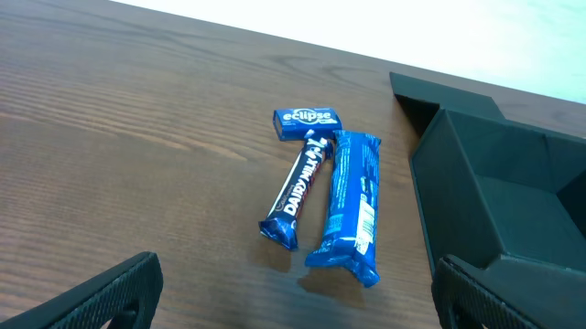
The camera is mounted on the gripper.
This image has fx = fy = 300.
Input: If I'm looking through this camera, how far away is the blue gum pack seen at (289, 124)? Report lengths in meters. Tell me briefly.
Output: In camera coordinates, the blue gum pack seen at (289, 124) has a depth of 0.342 metres.
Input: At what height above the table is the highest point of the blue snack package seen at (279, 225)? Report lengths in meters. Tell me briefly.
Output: The top of the blue snack package seen at (279, 225) is 0.030 metres above the table.
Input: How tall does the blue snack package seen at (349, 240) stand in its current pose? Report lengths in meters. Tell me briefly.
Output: The blue snack package seen at (349, 240) rises 0.044 metres from the table.
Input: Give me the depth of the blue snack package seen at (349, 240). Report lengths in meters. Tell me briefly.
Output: The blue snack package seen at (349, 240) lies at roughly 0.223 metres from the camera.
